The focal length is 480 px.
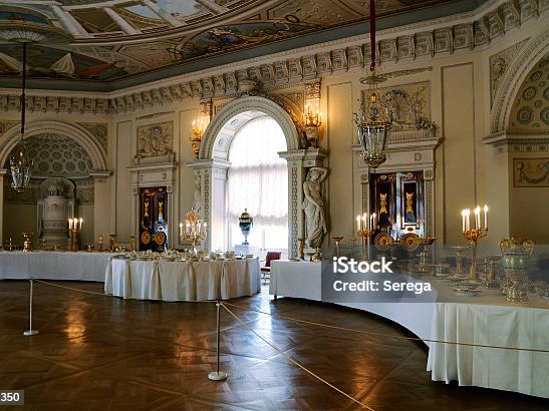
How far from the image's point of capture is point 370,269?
758cm

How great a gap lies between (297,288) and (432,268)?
8.09ft

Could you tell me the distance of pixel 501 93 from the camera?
8.13 metres

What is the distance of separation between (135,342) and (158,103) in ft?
30.0

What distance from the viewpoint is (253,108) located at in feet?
37.6

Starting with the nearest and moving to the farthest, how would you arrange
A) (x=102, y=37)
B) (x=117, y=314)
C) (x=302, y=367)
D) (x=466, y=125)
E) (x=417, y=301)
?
(x=302, y=367) → (x=417, y=301) → (x=117, y=314) → (x=466, y=125) → (x=102, y=37)

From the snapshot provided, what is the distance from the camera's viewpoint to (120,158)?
555 inches

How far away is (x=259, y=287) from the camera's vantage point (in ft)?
32.3

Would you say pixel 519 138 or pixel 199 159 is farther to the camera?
pixel 199 159

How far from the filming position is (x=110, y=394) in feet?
12.9

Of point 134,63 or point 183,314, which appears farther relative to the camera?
point 134,63

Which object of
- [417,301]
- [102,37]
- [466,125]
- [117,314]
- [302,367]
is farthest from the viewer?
[102,37]

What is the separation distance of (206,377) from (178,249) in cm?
852

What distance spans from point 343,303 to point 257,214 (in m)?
5.26

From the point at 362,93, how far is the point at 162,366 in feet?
24.0

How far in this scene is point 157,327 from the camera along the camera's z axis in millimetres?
6526

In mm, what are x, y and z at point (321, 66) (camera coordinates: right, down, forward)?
(1046, -3087, 10599)

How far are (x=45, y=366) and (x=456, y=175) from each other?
296 inches

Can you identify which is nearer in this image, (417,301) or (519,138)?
(417,301)

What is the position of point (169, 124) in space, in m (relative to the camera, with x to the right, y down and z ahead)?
(-2.94, -2.26, 13.25)

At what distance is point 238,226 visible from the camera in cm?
1322

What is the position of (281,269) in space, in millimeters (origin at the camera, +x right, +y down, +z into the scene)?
(128, 1173, 8769)

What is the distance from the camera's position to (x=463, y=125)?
355 inches
